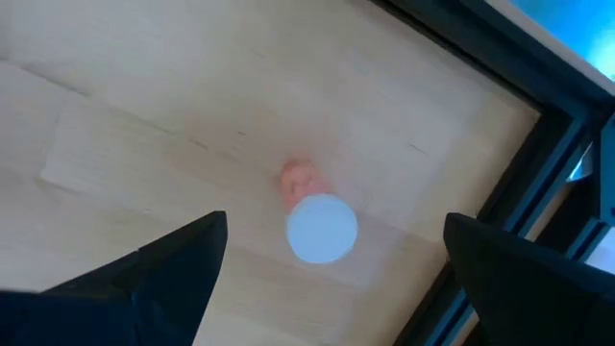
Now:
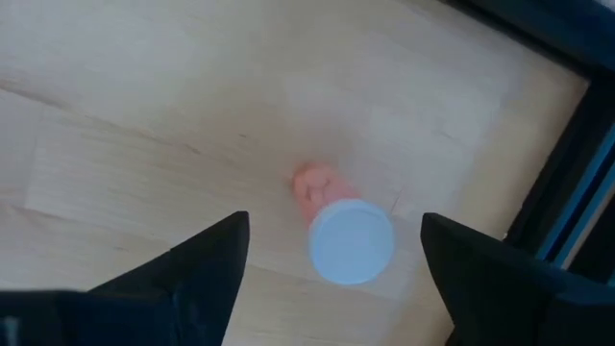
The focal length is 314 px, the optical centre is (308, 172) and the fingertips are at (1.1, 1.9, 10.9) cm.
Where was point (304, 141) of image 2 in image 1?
[292, 142]
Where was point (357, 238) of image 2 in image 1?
[326, 226]
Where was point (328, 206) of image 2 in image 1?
[305, 198]
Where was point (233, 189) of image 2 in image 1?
[227, 179]
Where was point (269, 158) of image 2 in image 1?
[261, 154]
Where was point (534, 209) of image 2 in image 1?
[489, 214]
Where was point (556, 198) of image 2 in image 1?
[505, 208]
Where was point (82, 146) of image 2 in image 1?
[97, 129]
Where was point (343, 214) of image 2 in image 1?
[317, 206]
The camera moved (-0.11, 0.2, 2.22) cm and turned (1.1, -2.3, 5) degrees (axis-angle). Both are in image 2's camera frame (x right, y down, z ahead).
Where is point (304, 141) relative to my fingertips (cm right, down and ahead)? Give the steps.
Same point in image 1: (292, 142)
Lens distortion: small
With the camera's turn undone = (292, 142) rotated by (-1.1, 2.3, -5) degrees = (302, 149)
Shift in y = 149 - 141 = 8 px, too small to triangulate
Depth ≈ 14.2 cm
Right of the camera = (x - centre x) * depth / focal length = (304 - 308) * 14.2 / 314 = -0.2 cm
Down from the camera = (y - centre y) * depth / focal length = (141 - 172) * 14.2 / 314 = -1.4 cm
From the fingertips = (right, down, depth) - fingertips = (-0.2, -1.4, 14.2) - (1.1, 1.9, 10.9) = (-1.3, -3.3, 3.3) cm
Between the fingers? no
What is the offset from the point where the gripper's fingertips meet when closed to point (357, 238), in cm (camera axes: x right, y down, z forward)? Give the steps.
Same point in image 1: (326, 226)
Lens distortion: small
With the camera's turn undone = (326, 226) rotated by (-1.1, 2.3, -5) degrees = (344, 230)
Shift in x = 344 - 357 = -13 px
Pixels from centre = 344 - 308 = 36 px
Depth = (focal length * move right - pixels from centre * move ahead) / shift = (314 * (-0.11) - 36 * 2.22) / (-13) = (-34.54 - 79.92) / (-13) = -114.46 / (-13) = 8.8 cm
Right of the camera = (x - centre x) * depth / focal length = (357 - 308) * 8.8 / 314 = 1.4 cm
Down from the camera = (y - centre y) * depth / focal length = (238 - 172) * 8.8 / 314 = 1.8 cm
From the fingertips = (right, down, depth) - fingertips = (1.4, 1.8, 8.8) - (1.1, 1.9, 10.9) = (0.3, -0.1, -2.1) cm
Between the fingers? yes
